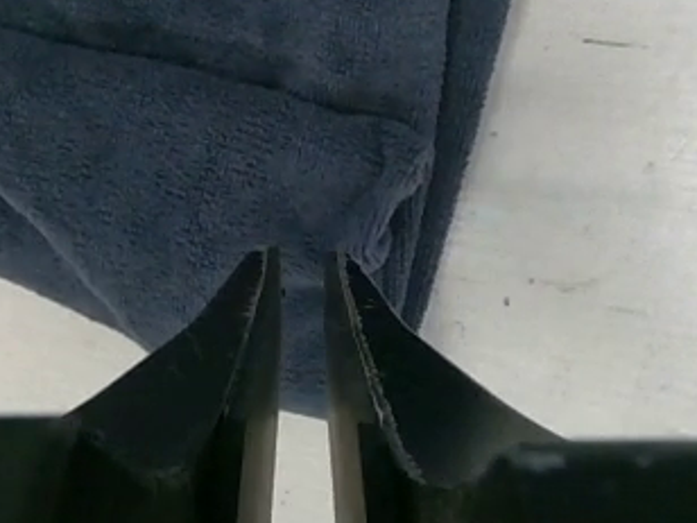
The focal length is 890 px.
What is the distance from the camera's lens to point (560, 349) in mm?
224

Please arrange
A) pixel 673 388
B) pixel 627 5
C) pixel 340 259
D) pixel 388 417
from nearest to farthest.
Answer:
pixel 388 417 < pixel 340 259 < pixel 627 5 < pixel 673 388

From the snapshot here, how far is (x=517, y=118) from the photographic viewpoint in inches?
7.98

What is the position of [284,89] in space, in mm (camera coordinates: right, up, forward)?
(-15, 39, 201)

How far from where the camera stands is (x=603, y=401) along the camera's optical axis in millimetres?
227

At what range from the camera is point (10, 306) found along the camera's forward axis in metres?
0.259

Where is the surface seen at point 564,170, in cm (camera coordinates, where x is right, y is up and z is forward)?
(4.9, 2.1, 20.5)

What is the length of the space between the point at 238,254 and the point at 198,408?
0.116 metres

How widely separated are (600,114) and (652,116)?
0.011 meters

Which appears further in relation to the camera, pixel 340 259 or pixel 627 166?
pixel 627 166

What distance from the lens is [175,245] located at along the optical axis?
0.201 meters

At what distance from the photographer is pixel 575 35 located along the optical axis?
192 millimetres

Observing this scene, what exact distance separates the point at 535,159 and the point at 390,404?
13.1 cm

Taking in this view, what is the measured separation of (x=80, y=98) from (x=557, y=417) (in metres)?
0.141

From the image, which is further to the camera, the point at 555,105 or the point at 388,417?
the point at 555,105

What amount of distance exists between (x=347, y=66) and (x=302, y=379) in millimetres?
73

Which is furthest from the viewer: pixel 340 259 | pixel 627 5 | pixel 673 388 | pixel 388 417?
pixel 673 388

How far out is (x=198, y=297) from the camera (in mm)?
205

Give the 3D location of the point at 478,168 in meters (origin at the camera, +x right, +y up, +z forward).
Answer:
(0.030, 0.022, 0.209)

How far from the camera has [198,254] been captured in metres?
0.200

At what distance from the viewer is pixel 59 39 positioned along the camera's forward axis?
0.214 metres

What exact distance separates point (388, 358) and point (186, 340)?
0.023 meters

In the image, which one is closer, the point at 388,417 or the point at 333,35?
the point at 388,417
